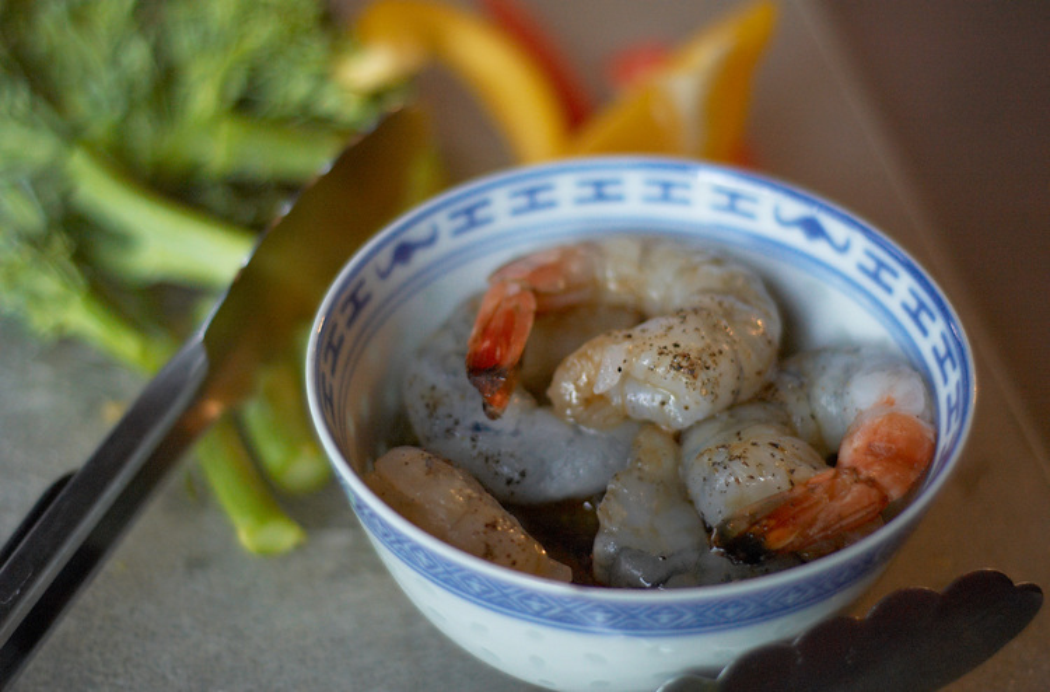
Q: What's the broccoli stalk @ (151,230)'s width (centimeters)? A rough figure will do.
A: 2 cm or so.
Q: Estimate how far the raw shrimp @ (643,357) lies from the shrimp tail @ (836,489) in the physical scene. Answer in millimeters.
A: About 39 mm, straight-line.
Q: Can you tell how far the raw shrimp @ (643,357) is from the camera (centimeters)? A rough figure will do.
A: Its depth is about 22 cm.
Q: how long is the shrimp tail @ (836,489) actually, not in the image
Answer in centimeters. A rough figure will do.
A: 4 cm, roughly.
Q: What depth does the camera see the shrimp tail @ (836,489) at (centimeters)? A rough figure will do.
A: Looks like 21 cm.
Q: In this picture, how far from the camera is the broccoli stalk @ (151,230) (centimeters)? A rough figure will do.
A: Depth: 31 cm.
